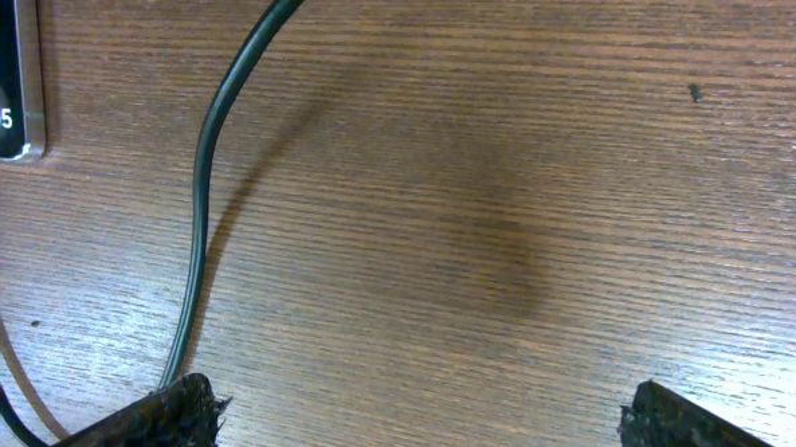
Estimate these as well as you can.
How should I move, left or right, to get my gripper in line with the phone at (28, 116)?
left
gripper pushed 200 mm where it points... still short of the phone at (28, 116)? (yes/no)
No
